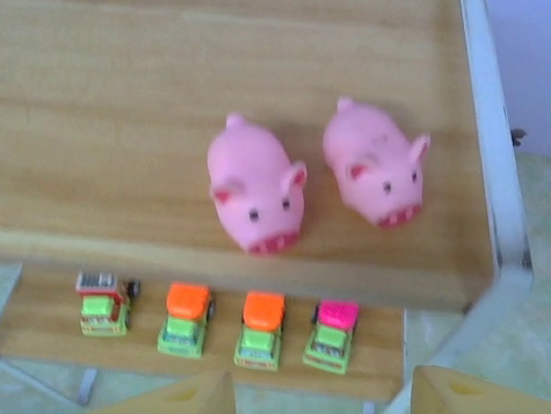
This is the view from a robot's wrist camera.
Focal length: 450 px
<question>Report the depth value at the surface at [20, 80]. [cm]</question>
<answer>21.8 centimetres</answer>
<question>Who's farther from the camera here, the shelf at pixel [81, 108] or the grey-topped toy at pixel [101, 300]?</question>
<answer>the grey-topped toy</answer>
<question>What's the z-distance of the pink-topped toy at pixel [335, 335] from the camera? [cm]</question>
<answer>28.9 centimetres</answer>
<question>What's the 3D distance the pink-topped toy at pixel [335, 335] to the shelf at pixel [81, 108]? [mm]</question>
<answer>196 millimetres</answer>
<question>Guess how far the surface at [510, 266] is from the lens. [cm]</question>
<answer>13.1 centimetres</answer>
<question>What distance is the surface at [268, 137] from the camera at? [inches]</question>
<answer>6.4 inches</answer>
